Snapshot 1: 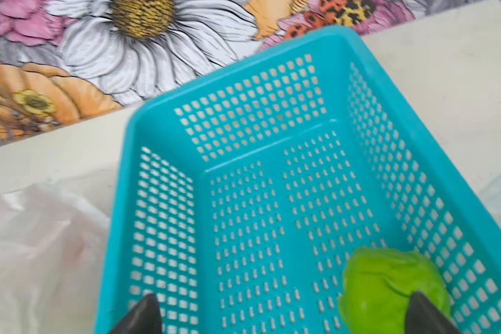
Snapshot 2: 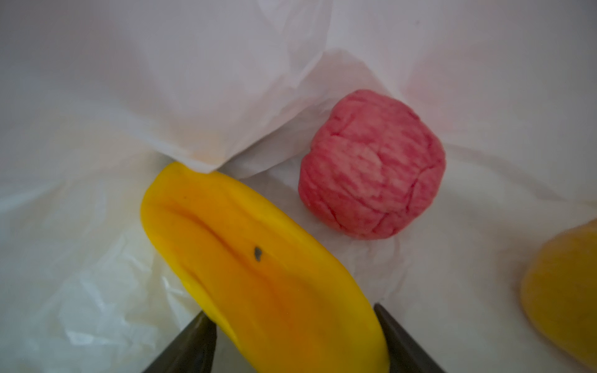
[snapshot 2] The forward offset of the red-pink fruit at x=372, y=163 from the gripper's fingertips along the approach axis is 0.024 meters.
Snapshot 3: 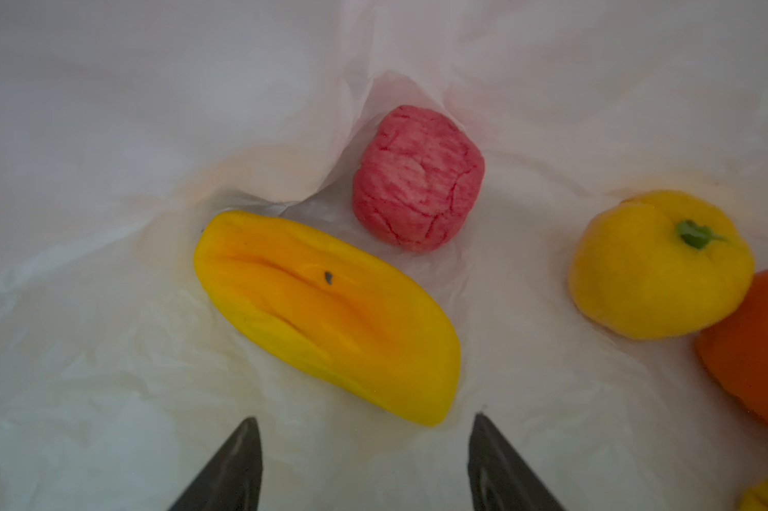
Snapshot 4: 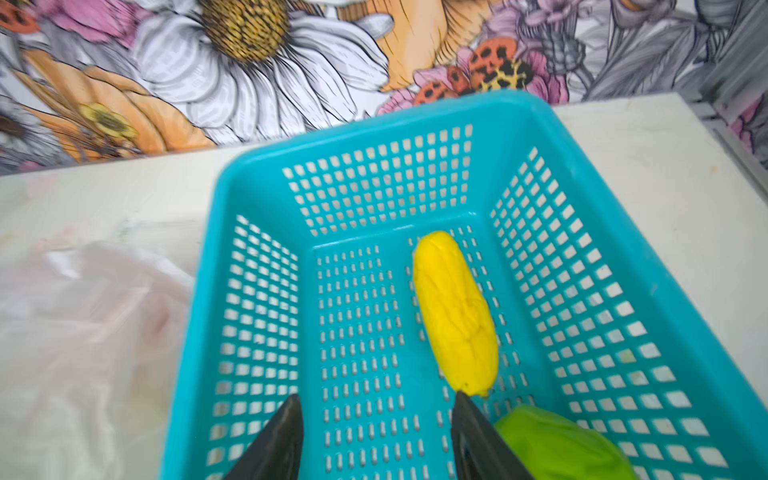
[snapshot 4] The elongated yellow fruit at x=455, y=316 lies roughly 0.116 meters from the fingertips.
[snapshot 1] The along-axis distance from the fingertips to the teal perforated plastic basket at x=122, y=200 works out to 0.160 meters.
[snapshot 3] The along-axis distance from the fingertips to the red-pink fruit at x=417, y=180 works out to 0.090 meters.
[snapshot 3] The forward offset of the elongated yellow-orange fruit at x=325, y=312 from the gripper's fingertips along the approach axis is 0.053 meters.
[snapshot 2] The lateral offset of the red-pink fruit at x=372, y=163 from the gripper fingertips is 0.033 meters right.
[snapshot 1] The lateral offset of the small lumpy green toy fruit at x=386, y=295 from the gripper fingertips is 0.068 meters right.
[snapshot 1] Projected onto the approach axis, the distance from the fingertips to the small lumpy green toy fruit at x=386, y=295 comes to 0.081 meters.
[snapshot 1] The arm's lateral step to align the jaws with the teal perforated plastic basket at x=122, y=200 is 0.142 meters left.
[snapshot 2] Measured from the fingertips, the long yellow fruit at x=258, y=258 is 0.032 meters away.
